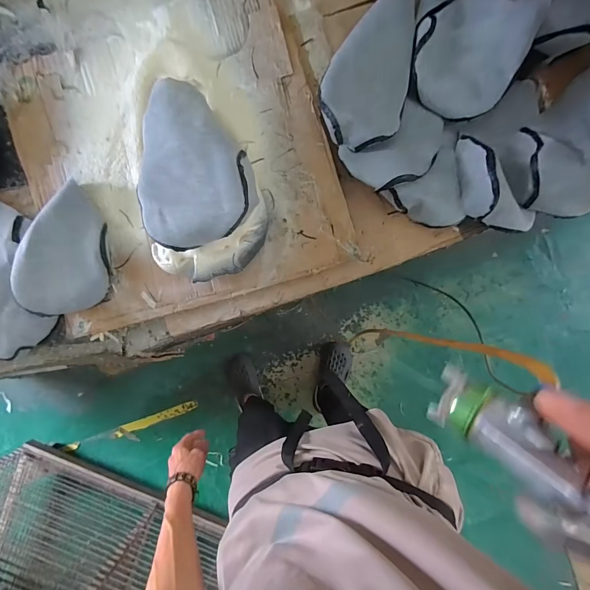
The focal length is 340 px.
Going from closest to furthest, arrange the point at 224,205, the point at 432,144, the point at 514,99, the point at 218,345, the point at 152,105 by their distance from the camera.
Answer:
the point at 224,205, the point at 152,105, the point at 432,144, the point at 514,99, the point at 218,345

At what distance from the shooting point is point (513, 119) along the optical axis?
0.735 meters

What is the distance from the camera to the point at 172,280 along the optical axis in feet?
2.162

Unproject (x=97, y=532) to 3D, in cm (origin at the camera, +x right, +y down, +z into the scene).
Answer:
(-69.3, 83.0, 109.3)

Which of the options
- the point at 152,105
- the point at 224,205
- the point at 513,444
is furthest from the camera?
the point at 152,105

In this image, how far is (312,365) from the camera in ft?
4.659

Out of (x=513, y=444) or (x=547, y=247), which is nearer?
(x=513, y=444)

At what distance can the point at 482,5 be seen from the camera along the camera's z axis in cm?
68.0

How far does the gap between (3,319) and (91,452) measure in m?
1.092

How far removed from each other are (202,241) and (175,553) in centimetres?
44.1

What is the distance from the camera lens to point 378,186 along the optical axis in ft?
1.981

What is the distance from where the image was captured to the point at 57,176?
2.153 ft

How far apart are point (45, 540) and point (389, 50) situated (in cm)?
162.1

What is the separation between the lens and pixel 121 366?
1.401 m

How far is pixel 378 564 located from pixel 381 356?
3.870ft

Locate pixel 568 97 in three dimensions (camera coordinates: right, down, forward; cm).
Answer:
(52.5, -38.0, 72.7)

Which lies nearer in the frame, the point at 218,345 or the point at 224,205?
the point at 224,205

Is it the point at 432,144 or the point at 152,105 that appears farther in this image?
the point at 432,144

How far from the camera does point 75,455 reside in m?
1.393

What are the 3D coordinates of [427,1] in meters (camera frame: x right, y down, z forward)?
(0.248, -0.558, 0.706)

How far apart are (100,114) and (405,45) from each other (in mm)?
595

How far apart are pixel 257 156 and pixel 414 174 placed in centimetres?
28.0

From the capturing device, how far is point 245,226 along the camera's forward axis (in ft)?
1.932
